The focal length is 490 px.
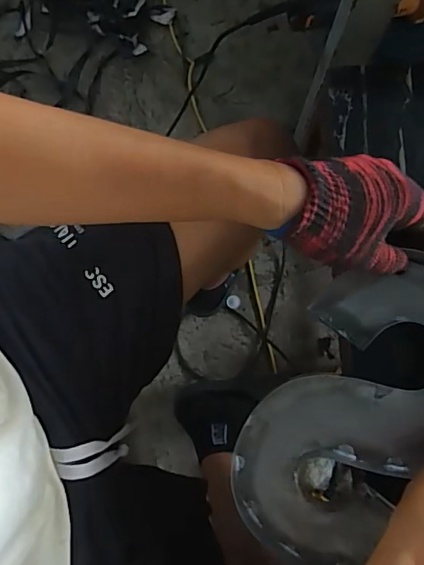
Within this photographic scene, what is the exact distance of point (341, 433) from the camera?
0.408 m

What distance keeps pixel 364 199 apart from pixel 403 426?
0.196 metres

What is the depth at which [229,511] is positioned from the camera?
724 millimetres

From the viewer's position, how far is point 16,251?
487 millimetres

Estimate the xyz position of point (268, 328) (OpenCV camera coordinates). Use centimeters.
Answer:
(11.6, 9.1, 99.8)

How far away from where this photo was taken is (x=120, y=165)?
316 millimetres

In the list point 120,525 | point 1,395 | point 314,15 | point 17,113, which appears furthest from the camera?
point 314,15

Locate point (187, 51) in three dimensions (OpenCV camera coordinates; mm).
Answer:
(-54, -514, 1069)

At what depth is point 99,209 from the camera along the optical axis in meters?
0.336

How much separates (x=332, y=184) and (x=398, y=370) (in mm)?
160

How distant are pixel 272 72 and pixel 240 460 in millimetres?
866

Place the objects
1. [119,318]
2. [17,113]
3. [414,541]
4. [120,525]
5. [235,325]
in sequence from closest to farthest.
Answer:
[414,541] < [17,113] < [120,525] < [119,318] < [235,325]

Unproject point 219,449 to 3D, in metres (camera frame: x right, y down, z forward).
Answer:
(0.014, 0.265, 0.808)

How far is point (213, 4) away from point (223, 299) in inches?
25.84

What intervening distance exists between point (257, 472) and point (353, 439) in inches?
3.31

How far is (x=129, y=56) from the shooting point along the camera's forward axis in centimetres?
104.7

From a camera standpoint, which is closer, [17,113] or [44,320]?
[17,113]

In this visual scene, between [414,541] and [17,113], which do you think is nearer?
[414,541]

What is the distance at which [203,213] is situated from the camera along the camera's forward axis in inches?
13.32

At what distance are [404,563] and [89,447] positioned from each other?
0.915 feet

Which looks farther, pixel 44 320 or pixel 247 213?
pixel 44 320

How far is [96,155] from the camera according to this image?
1.044 ft

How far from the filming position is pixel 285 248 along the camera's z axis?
1011 millimetres
